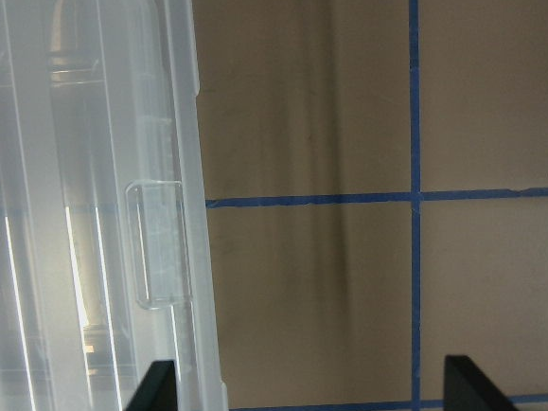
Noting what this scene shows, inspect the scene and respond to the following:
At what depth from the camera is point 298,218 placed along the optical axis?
1.567ft

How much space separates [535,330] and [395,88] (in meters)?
0.316

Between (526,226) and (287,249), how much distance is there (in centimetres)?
26.4

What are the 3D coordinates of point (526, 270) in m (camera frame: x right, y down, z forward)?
(0.281, 0.072, 0.487)

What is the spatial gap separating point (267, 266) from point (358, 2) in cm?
29.3

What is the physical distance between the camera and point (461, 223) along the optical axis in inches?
18.92

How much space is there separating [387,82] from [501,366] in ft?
1.129

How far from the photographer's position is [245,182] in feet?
1.550

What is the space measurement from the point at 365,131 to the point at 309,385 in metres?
0.292

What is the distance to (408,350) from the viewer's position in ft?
1.624

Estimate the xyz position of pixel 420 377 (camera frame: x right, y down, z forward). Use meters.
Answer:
(0.168, 0.196, 0.499)

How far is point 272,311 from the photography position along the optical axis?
1.603 ft

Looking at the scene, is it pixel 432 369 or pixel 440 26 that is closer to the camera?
pixel 440 26

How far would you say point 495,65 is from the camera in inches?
18.23

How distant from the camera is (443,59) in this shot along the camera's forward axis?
462 millimetres

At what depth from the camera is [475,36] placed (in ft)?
1.507

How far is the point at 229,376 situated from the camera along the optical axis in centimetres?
49.7

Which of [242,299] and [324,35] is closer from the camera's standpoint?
[324,35]

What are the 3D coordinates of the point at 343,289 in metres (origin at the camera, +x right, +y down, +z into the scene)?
(0.077, 0.093, 0.487)

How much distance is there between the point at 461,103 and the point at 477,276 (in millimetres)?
190

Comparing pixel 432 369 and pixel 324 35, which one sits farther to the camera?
pixel 432 369
